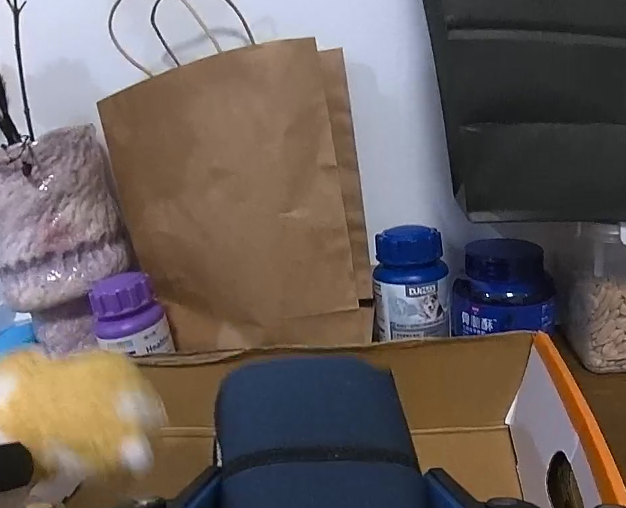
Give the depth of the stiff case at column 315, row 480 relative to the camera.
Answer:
~11.2 cm.
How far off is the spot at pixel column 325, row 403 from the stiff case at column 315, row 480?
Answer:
~3.0 cm.
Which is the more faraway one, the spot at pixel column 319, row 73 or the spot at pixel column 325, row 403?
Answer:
The spot at pixel column 319, row 73.
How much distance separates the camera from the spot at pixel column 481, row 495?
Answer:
~23.2 cm.
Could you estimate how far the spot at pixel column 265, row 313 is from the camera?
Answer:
~38.5 cm.
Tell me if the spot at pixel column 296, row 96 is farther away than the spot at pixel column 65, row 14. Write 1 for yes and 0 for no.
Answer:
0
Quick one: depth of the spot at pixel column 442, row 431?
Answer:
~28.8 cm.
